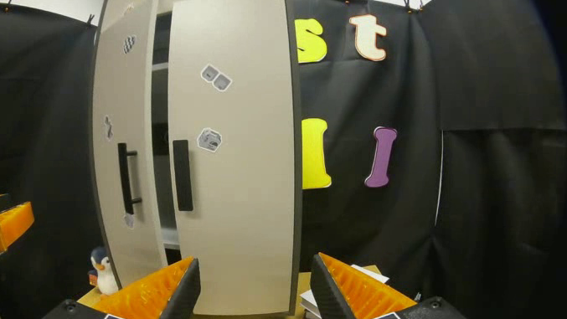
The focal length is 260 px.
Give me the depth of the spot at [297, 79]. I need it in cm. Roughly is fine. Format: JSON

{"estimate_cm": 49}

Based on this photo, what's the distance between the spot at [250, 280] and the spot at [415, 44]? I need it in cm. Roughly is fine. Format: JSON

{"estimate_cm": 134}

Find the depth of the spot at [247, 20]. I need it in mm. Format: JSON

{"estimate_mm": 452}

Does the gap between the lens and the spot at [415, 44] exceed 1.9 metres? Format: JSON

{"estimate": false}

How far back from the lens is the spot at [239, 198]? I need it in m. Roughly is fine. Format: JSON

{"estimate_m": 0.48}

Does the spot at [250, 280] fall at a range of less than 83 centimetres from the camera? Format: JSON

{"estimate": true}

